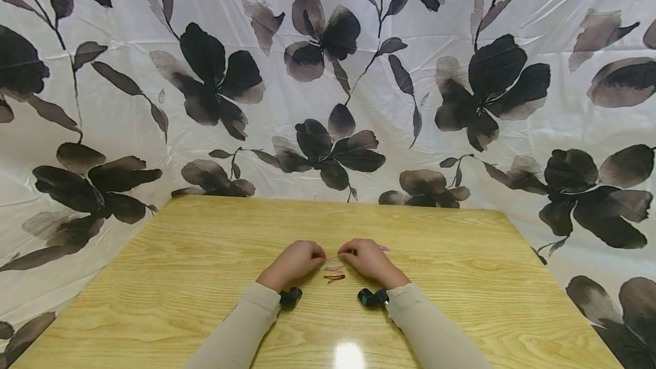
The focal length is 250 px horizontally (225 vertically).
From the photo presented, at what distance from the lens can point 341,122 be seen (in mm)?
592

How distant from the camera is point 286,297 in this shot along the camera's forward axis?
1.521 ft

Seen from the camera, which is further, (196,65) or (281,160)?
(281,160)

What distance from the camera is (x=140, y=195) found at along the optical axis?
0.640 meters

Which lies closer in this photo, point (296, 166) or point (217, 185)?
point (296, 166)

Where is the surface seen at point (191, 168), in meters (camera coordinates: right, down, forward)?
(-0.417, -0.046, 0.719)

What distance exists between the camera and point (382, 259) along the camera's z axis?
0.504 metres

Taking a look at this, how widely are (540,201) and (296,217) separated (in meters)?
0.614

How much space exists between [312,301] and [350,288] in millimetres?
82

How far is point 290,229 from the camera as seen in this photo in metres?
0.663

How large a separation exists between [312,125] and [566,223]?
0.610 metres

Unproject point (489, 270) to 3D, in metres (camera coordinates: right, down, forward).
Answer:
(0.351, 0.223, 0.573)

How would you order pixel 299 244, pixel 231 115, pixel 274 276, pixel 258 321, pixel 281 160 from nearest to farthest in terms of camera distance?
1. pixel 258 321
2. pixel 274 276
3. pixel 299 244
4. pixel 231 115
5. pixel 281 160

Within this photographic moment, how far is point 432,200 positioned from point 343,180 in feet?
0.908

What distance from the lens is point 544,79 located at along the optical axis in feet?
1.546

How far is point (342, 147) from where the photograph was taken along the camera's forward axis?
2.082ft

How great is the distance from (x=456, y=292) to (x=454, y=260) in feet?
0.304

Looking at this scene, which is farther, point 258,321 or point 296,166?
point 296,166

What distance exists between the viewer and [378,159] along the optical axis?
0.655 meters

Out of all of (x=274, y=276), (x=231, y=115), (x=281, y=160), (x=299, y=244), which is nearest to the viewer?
(x=274, y=276)

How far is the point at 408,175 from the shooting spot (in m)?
0.680

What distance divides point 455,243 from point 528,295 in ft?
0.581

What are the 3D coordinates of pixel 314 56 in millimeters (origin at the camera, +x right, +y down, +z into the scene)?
(-46, -286, 507)
